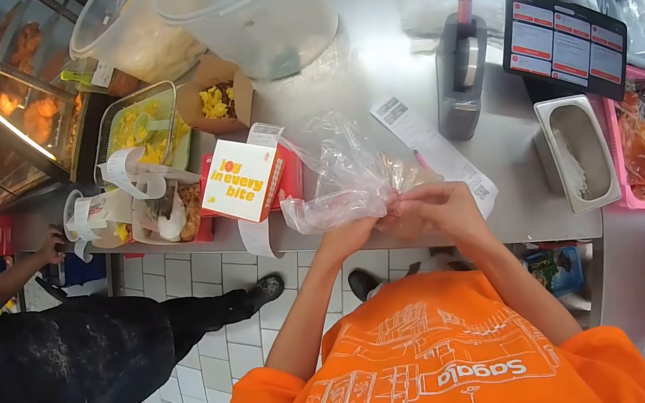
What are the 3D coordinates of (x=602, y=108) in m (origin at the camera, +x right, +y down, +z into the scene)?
(0.527, -0.202, 0.417)

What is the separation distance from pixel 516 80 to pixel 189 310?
4.191 feet

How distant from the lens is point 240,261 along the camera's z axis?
4.722 ft

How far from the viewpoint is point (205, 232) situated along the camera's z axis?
0.55 meters

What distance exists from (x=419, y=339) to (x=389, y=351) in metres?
0.03

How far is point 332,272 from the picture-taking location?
1.263 ft

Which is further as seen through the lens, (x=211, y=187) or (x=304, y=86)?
(x=304, y=86)

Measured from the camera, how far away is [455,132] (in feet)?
1.54

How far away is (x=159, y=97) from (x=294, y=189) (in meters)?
0.41

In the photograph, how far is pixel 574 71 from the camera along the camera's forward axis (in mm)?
377

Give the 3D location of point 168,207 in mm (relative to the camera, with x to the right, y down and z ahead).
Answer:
(-283, 4, 528)

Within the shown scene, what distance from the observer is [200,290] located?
145.8 centimetres

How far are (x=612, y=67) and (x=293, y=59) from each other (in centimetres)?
59.7

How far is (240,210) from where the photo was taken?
449 mm

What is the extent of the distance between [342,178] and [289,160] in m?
0.14

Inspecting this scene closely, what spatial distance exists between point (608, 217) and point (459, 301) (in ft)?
1.17

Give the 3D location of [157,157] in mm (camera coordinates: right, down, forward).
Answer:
(-357, -97, 609)

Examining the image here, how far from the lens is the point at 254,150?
45.2 cm

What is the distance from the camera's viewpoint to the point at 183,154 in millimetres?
590
